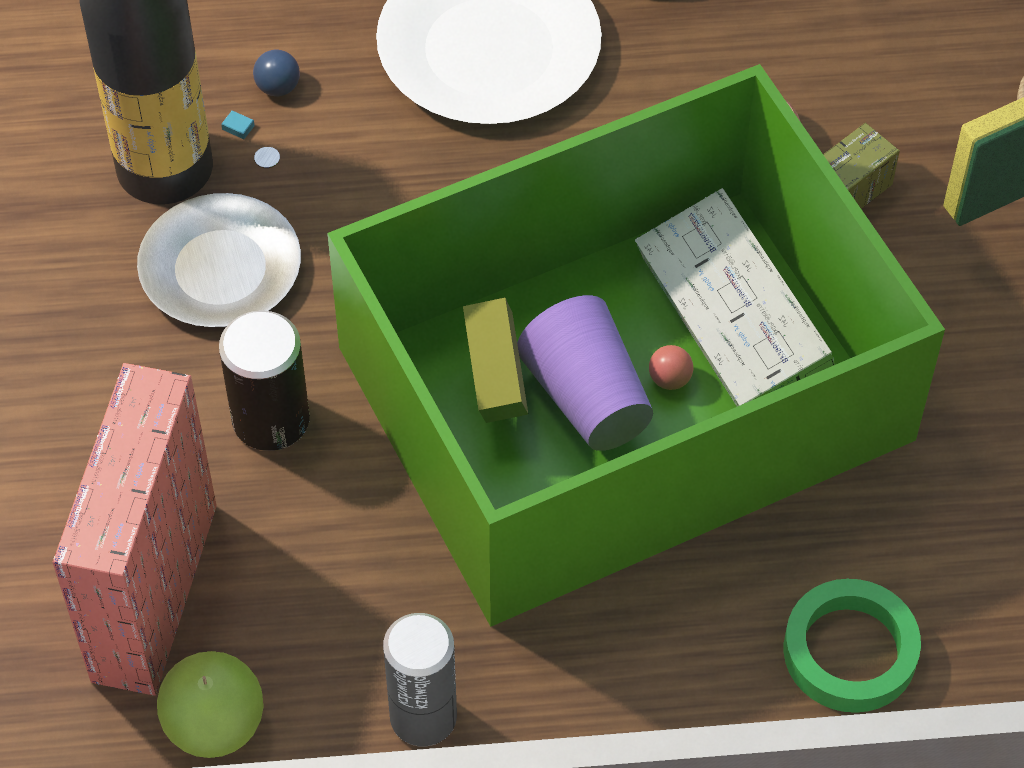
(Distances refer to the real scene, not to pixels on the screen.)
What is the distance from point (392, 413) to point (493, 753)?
58.7cm

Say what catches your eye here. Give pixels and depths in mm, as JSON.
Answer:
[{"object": "can", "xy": [265, 380], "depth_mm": 2046}]

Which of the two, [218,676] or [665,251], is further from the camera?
[665,251]

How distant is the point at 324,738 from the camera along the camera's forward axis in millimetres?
2003

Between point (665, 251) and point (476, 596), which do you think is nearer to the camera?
point (476, 596)

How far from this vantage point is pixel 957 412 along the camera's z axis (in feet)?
7.10

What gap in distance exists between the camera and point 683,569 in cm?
208.4

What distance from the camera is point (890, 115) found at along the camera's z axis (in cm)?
233.6

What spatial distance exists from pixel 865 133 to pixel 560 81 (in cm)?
28.7

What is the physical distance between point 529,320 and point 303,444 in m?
0.23

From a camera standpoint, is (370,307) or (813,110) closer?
(370,307)

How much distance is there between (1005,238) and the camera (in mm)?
2262

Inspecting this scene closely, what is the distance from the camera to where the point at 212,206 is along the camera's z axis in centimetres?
226.4

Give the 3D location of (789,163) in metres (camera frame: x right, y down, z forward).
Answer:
(0.235, -0.186, 2.149)

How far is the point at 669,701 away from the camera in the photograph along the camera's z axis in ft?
6.63

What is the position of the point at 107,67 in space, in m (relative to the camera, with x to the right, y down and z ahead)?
(-0.339, -0.265, 2.130)

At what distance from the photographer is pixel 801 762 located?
1.57m

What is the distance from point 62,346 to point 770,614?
25.69 inches
